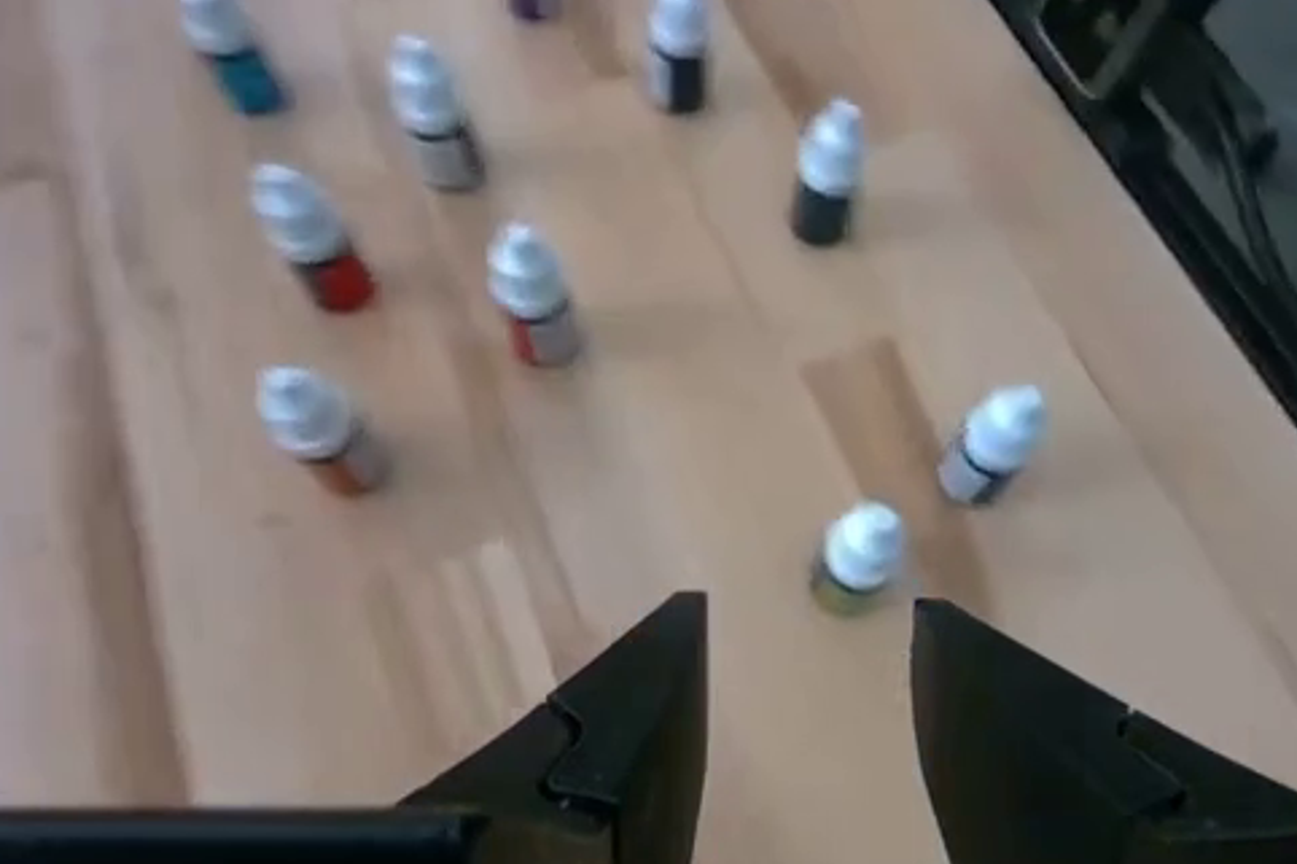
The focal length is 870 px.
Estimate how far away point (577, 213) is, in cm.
27.3
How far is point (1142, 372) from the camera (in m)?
0.261
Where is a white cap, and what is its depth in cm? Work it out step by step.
Location: (862, 539)
Edge pixels: (824, 546), (902, 546)
Span in pixels = 902 - 824 = 78 px
Actual span: about 1.8 cm
Depth = focal length * actual span / span in pixels = 870 * 1.8 / 78 = 20.1 cm
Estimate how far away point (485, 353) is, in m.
0.252
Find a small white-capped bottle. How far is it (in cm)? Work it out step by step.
Location: (994, 445)
Edge pixels: (965, 425), (1026, 463)
Span in pixels = sqrt((1026 - 965)^2 + (463 - 425)^2) = 72 px
Actual span: about 1.8 cm
Depth = focal length * actual span / span in pixels = 870 * 1.8 / 72 = 21.8 cm
